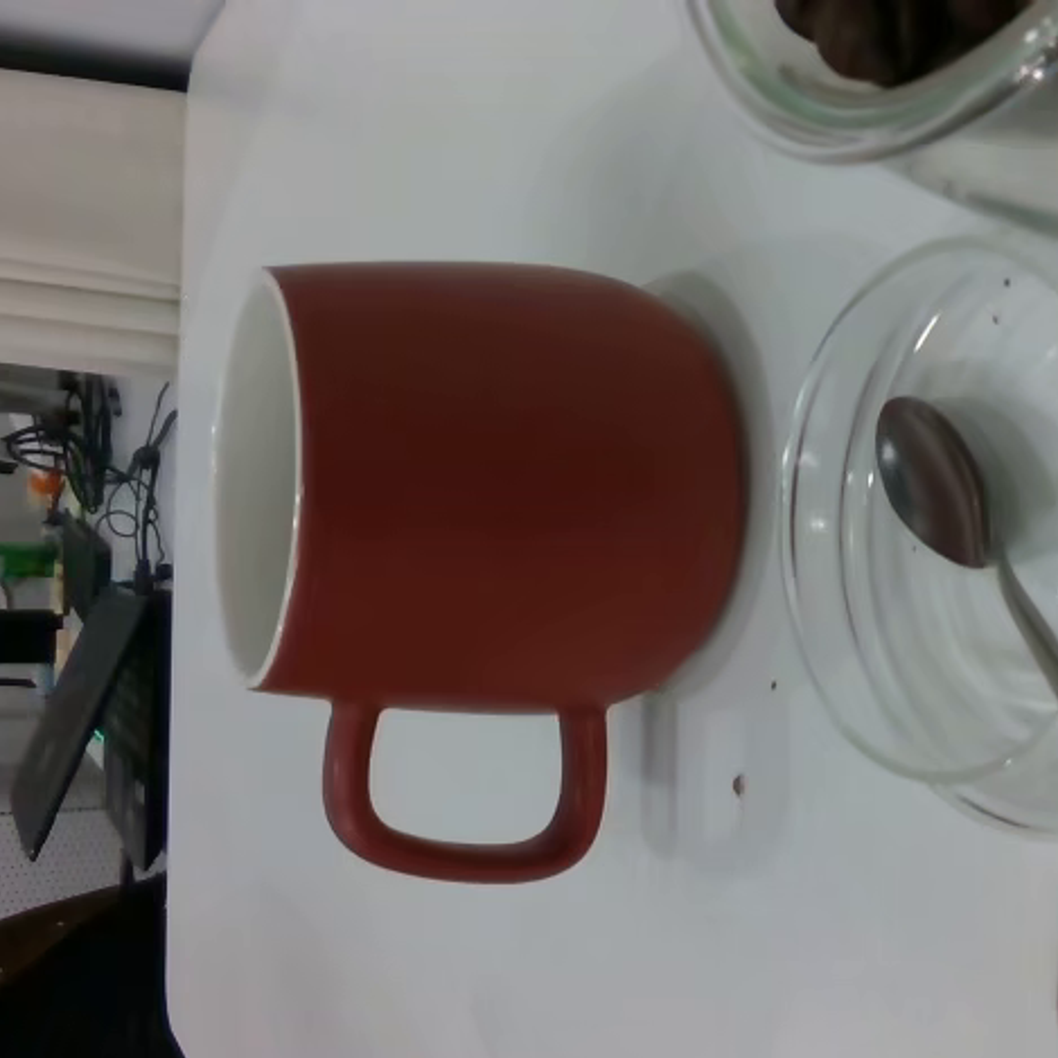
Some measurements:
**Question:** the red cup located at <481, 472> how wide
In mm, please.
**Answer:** It measures about 108mm.

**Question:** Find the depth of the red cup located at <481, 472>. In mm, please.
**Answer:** Approximately 240mm.

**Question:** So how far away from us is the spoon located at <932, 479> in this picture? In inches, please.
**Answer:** 8.2in, roughly.

